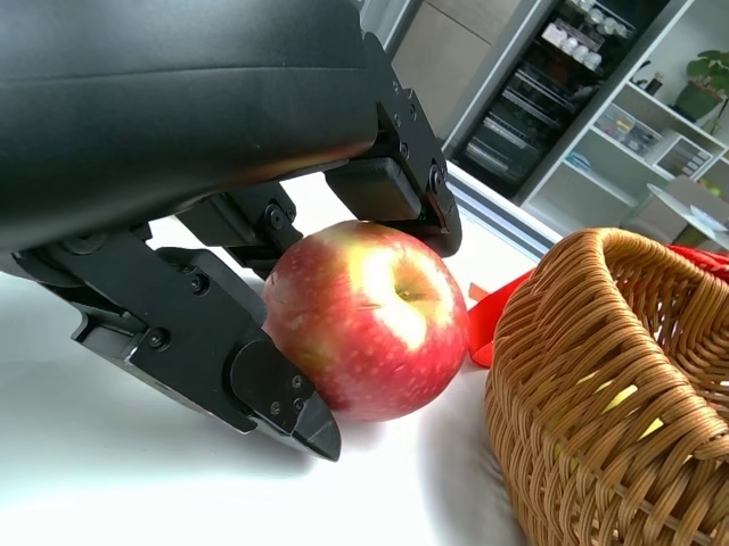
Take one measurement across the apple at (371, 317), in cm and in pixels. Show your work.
True span ≈ 6.6 cm
Edge pixels: (304, 239), (438, 394)
Span in pixels = √((438 - 304)² + (394 - 239)²) = 205 px
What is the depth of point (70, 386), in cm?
13.3
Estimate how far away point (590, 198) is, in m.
3.458
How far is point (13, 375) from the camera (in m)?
0.128
